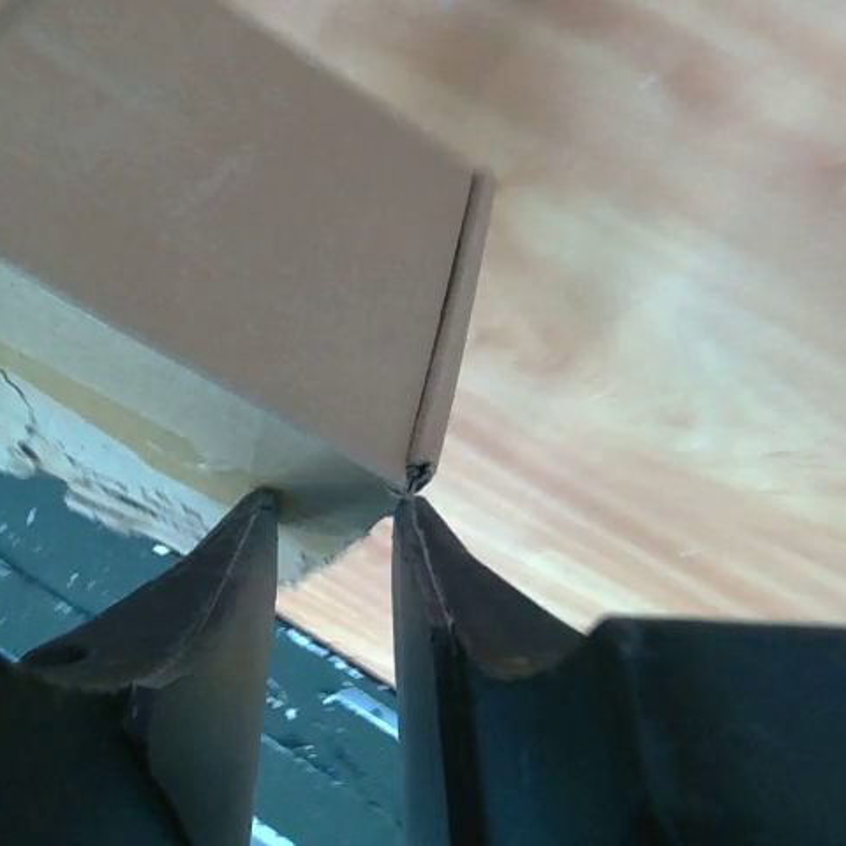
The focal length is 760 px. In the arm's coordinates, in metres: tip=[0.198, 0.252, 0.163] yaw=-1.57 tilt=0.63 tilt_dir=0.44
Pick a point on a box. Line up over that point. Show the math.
Box: pixel (192, 230)
Spot straight below the gripper: (297, 510)
Error right in the image ≈ -0.016 m
Error up in the image ≈ 0.054 m
Image right, in the arm's axes = (cos(yaw), sin(yaw)) = (cos(-1.57), sin(-1.57)) = (0.001, -1.000)
Image up, in the arm's axes = (-sin(yaw), cos(yaw)) = (1.000, 0.001)
Move = error right · image right + error up · image up = -0.016 · (0.001, -1.000) + 0.054 · (1.000, 0.001) = (0.054, 0.016) m
Goal = tip + move = (0.198, 0.252) + (0.054, 0.016) = (0.252, 0.268) m
Distance to move = √(0.054² + 0.016²) = 0.056 m
Already lined up (within 0.02 m)? 0.056 ≥ 0.02, so no
